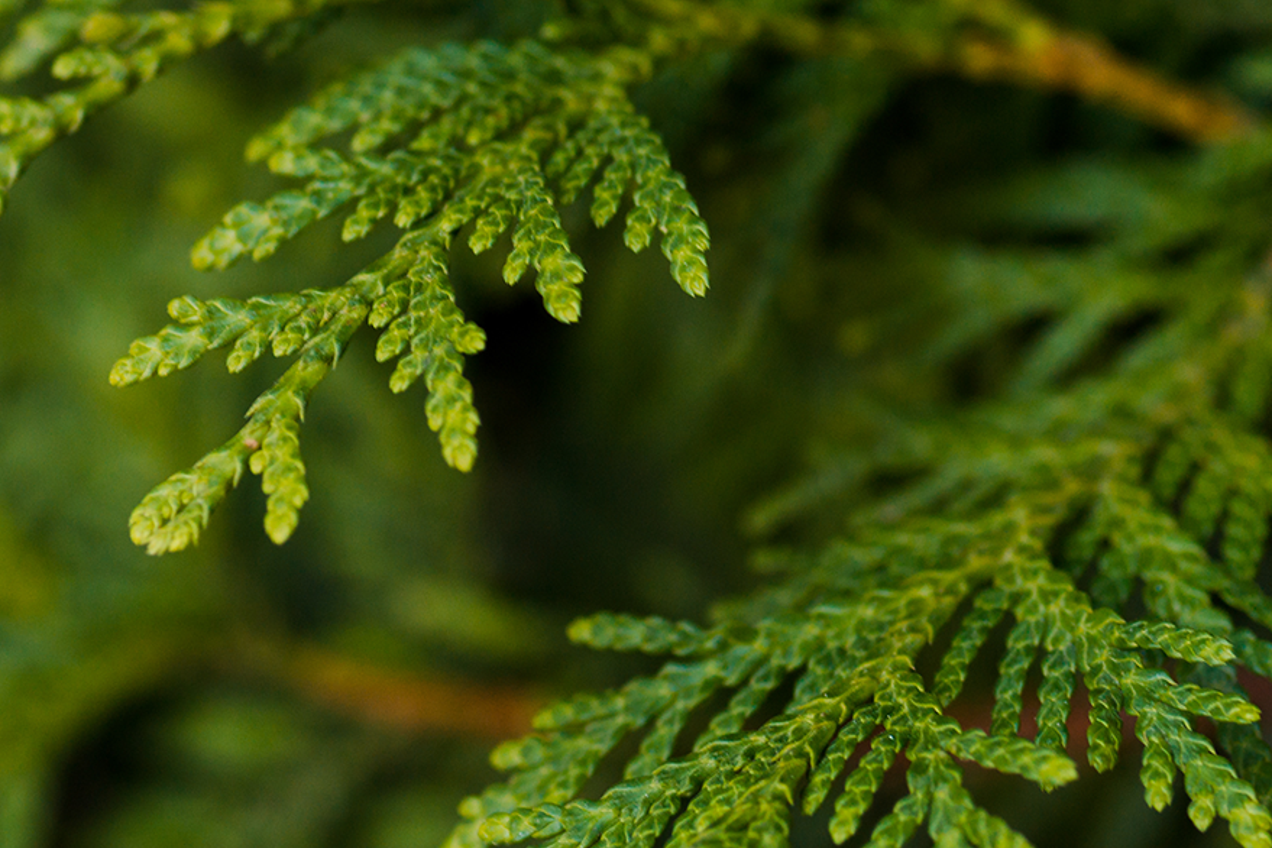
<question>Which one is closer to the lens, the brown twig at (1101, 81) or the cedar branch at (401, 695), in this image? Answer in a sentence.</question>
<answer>The closer one is the brown twig.</answer>
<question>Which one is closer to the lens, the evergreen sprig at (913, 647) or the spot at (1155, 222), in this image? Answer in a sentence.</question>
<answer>The closer one is the evergreen sprig at (913, 647).</answer>
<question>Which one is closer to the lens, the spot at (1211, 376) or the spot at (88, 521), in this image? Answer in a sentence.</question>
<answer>The closer one is the spot at (1211, 376).</answer>
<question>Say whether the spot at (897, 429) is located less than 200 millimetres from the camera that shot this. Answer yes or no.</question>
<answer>no</answer>
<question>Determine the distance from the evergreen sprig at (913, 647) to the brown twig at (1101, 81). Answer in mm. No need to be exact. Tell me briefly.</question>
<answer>Best guess: 76 millimetres.</answer>
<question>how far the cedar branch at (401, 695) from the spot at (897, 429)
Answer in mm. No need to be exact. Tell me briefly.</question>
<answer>Best guess: 125 millimetres.</answer>
